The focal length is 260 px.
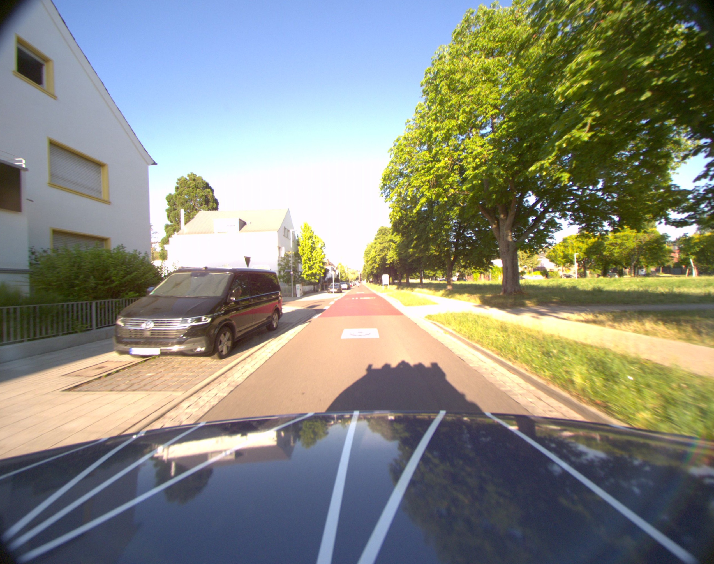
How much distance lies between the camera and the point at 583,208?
1358 cm

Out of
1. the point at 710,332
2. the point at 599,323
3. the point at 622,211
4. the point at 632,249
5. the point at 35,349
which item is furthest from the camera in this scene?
the point at 632,249

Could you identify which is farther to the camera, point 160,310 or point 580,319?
point 580,319

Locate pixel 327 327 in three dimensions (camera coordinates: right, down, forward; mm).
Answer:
(-1056, 1628, 9076)

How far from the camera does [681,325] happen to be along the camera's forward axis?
6889 millimetres

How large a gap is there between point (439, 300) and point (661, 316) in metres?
11.6

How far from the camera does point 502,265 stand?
1450 centimetres

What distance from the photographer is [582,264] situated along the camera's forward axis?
4567cm

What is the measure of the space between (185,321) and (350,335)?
4835 millimetres

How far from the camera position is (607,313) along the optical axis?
974 cm

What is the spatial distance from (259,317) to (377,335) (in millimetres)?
3650

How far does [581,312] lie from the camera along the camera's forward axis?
33.3 ft

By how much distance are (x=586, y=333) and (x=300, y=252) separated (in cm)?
3318

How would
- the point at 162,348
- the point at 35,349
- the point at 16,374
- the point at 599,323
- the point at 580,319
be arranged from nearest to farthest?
the point at 162,348 → the point at 16,374 → the point at 35,349 → the point at 599,323 → the point at 580,319

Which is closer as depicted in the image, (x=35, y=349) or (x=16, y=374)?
(x=16, y=374)

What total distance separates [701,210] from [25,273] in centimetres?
1882

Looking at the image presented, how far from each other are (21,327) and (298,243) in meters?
33.0

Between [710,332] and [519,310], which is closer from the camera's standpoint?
[710,332]

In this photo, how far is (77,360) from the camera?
556 centimetres

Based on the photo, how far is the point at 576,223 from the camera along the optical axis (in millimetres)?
15976

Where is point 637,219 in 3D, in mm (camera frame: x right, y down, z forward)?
(12764, -2857, 11694)

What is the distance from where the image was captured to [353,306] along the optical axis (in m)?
15.8

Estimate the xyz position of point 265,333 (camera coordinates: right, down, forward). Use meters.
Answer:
(-3.09, 1.71, 8.49)
